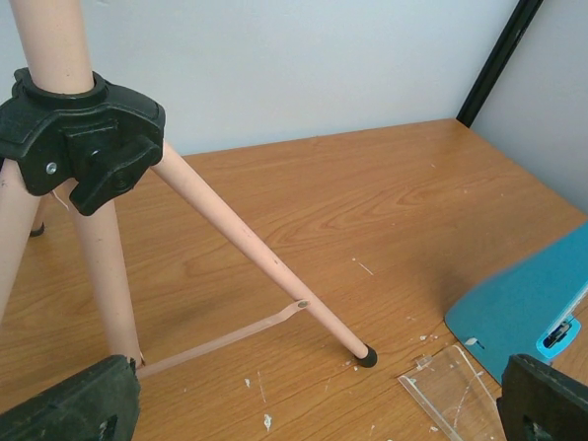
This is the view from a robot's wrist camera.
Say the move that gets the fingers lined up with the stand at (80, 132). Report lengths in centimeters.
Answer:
Left: 8.4 cm / up: 4.9 cm.
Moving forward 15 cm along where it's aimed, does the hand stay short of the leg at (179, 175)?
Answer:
Nope.
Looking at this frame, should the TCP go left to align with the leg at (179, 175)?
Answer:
Yep.
